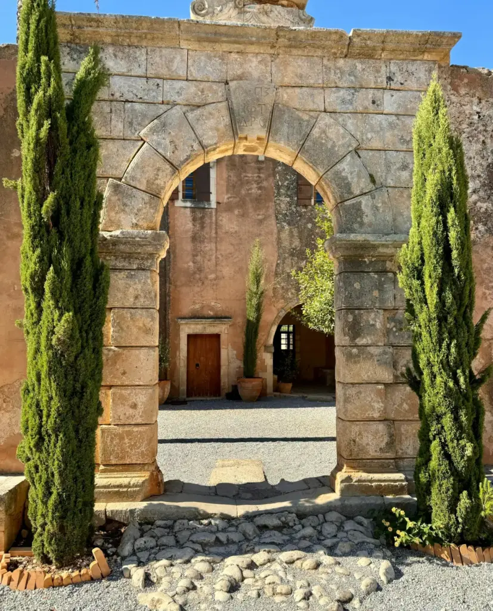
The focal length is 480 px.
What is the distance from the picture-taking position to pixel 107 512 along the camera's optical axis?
3906 millimetres

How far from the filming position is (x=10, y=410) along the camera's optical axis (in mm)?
4301

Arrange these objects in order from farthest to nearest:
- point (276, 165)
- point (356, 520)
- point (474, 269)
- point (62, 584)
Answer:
point (276, 165), point (474, 269), point (356, 520), point (62, 584)

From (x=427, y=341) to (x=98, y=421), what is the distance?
9.09 feet

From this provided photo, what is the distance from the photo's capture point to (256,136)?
14.9ft

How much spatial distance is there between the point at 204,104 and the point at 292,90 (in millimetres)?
849

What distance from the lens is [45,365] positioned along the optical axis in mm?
3410

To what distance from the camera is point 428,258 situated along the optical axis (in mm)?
3729

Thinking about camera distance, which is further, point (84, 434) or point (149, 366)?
point (149, 366)

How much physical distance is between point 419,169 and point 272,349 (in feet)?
32.8

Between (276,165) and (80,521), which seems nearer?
(80,521)

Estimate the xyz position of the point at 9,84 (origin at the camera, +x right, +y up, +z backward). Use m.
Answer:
(-2.19, 2.04, -4.44)

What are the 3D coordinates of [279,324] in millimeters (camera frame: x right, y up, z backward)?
(1172, -659, -16859)

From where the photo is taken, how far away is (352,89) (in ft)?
15.1

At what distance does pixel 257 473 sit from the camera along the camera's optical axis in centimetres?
572

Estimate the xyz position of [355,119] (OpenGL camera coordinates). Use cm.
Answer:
(104, 178, -459)

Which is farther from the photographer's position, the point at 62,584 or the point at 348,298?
the point at 348,298

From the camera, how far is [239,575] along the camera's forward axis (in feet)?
10.8

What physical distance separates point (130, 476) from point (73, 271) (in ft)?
6.05

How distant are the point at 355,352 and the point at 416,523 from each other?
146 cm

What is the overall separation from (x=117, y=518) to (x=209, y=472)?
2192mm

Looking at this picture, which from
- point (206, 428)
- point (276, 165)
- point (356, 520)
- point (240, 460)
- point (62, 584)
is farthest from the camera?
point (276, 165)

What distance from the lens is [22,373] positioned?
4336 millimetres
